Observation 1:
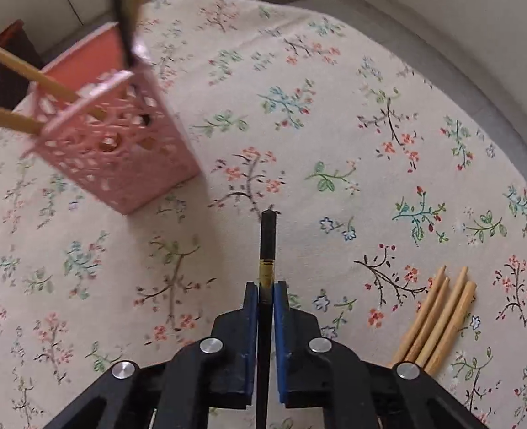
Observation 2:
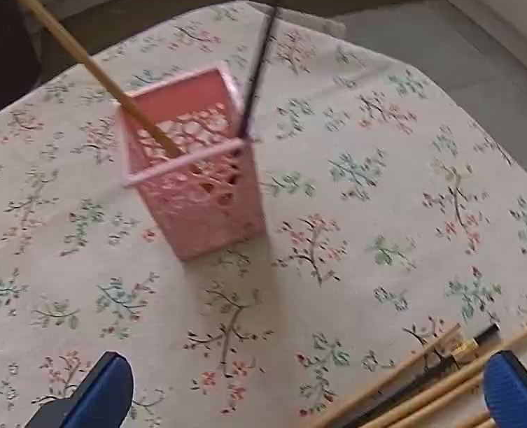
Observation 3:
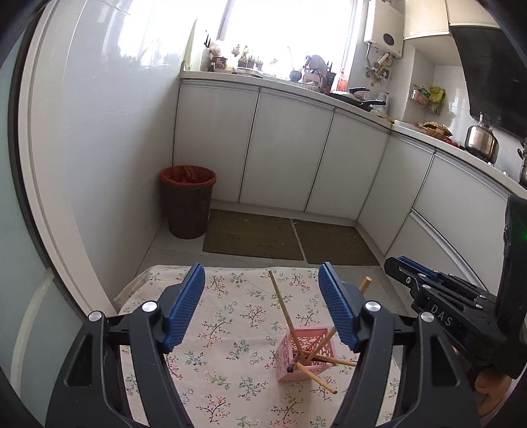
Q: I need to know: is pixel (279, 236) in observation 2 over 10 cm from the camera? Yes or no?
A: yes
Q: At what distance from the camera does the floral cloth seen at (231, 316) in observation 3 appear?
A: 38.3 cm
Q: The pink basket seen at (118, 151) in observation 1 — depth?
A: 13.7 cm
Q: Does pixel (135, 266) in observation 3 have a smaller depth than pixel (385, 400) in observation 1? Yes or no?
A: no
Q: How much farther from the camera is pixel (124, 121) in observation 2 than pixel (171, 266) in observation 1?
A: 7.9 cm
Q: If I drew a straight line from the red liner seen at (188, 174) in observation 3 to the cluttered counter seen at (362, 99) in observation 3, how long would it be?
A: 116.5 cm
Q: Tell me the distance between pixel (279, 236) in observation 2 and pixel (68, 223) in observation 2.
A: 17.6 cm
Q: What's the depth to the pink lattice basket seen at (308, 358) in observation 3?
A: 25.3 cm
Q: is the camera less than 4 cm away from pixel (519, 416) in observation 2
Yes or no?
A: no
